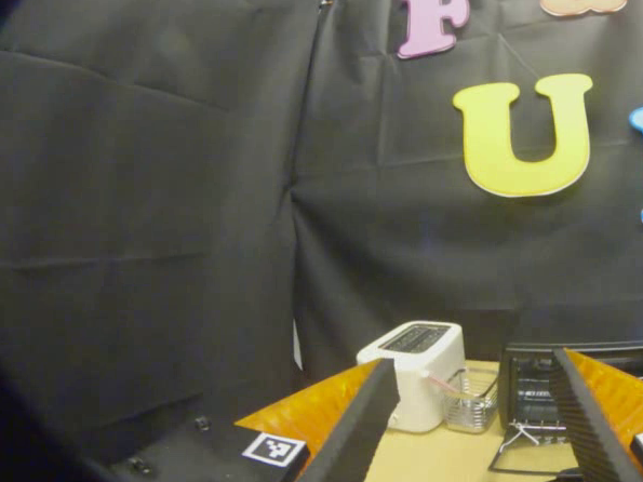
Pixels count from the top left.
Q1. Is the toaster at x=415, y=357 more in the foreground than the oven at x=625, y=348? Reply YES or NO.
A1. NO

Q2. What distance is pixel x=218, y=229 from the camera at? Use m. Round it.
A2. 0.82 m

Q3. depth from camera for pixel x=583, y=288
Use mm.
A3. 570 mm

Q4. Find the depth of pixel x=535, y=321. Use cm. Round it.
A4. 47 cm

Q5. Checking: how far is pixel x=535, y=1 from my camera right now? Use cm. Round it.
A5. 65 cm

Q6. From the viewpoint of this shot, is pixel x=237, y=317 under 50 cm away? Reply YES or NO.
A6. NO

